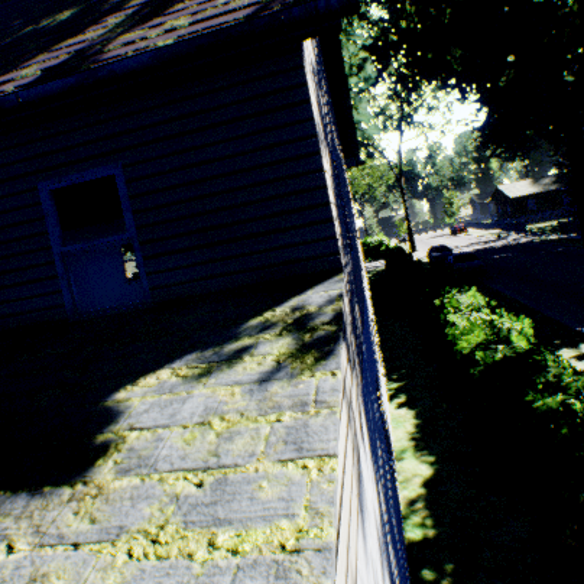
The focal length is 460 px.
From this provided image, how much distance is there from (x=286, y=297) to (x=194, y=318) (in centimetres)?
88

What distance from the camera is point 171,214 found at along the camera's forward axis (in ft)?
15.7

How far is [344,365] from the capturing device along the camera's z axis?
120 inches

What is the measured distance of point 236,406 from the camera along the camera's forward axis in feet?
8.59

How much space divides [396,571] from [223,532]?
325cm

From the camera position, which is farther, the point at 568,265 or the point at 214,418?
the point at 568,265

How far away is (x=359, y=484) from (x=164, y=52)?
3911 millimetres

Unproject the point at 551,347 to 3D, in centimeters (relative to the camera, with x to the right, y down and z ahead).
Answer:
(790, 167, 1452)

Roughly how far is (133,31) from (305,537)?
17.7 ft

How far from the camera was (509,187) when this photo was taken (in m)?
75.7

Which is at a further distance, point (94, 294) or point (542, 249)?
point (542, 249)

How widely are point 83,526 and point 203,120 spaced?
12.4ft

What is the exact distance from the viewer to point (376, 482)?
3892 mm

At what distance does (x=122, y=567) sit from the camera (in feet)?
5.66

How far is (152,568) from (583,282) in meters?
26.1

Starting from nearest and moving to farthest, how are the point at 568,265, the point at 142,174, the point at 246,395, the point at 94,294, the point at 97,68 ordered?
the point at 246,395 < the point at 97,68 < the point at 142,174 < the point at 94,294 < the point at 568,265

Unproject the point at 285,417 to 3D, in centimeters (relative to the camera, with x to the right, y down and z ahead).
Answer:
(-4, 64, 242)

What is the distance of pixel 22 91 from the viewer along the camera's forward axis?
4.37 meters

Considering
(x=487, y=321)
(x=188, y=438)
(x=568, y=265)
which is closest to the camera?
(x=188, y=438)

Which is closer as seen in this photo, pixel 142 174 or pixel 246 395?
pixel 246 395

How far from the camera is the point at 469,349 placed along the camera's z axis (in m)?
9.45

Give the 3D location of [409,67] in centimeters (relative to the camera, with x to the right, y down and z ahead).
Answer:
(874, -1684, 3419)

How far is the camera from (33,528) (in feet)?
6.65
